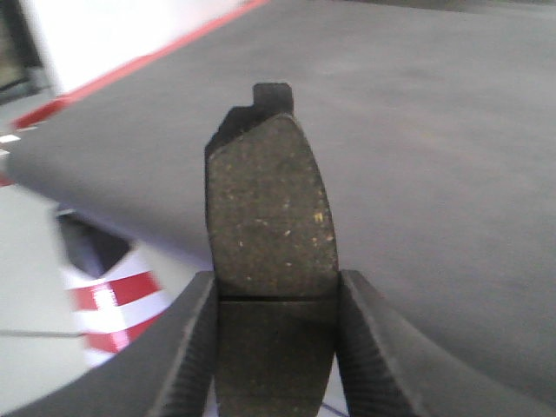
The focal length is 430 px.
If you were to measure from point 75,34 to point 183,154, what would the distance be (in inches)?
33.19

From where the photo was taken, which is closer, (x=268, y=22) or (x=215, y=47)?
(x=215, y=47)

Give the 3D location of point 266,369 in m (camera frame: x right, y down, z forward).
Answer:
(-0.003, 0.052, 0.129)

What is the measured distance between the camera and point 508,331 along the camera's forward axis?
14.17 inches

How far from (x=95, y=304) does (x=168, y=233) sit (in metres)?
0.499

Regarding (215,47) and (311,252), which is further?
(215,47)

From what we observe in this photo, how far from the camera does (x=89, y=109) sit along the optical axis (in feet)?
2.467

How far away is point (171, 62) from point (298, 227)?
0.838 meters

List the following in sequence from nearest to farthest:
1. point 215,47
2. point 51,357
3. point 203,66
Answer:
point 203,66 < point 215,47 < point 51,357

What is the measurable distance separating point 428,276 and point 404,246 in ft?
0.139

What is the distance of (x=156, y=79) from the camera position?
2.713 feet

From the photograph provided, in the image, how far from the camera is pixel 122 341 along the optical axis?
87.6 cm

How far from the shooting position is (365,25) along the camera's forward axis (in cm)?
95.5

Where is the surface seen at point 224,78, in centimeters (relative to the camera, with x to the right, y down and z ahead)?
(-9.8, -21.8, 79.8)

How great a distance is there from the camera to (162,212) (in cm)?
52.3

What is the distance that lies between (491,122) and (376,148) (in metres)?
0.176

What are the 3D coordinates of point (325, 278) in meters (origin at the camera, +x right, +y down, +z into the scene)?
(0.014, 0.024, 0.123)

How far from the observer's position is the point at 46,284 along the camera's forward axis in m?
1.522

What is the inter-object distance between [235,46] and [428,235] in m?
0.638

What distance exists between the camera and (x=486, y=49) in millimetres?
818

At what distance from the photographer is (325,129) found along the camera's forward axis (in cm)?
62.8

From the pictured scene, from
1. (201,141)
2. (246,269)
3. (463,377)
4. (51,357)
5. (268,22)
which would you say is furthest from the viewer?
(51,357)

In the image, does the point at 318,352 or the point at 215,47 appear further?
the point at 215,47
